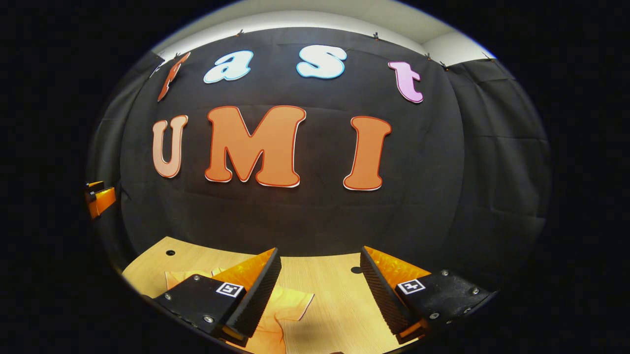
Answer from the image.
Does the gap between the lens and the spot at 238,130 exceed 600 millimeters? No.
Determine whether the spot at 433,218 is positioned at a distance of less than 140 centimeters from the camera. Yes.
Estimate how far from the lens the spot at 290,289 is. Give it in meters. 0.409 meters.
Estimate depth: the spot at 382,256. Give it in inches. 4.2 inches.
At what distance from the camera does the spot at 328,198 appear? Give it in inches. 22.3 inches.
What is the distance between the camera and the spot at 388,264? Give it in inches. 3.7 inches.
